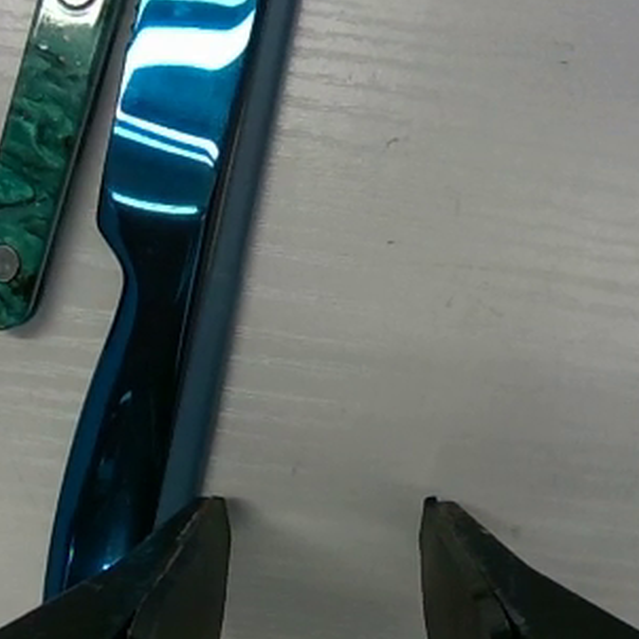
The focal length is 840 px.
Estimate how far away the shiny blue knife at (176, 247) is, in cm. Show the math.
Actual size ≈ 2.3 cm
Edge pixels: (104, 233), (237, 260)
Size in pixels = sqrt((237 - 104)^2 + (260 - 233)^2) = 136 px
Depth = focal length * actual size / size in pixels = 840 * 2.3 / 136 = 14.2 cm
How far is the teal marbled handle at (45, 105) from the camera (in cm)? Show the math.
Actual size ≈ 1.2 cm
Edge pixels: (14, 96), (87, 118)
Size in pixels = sqrt((87 - 14)^2 + (118 - 96)^2) = 76 px
Depth = focal length * actual size / size in pixels = 840 * 1.2 / 76 = 13.3 cm
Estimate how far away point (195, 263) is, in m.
0.141
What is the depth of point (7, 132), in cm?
13.5
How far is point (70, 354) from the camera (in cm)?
14.7
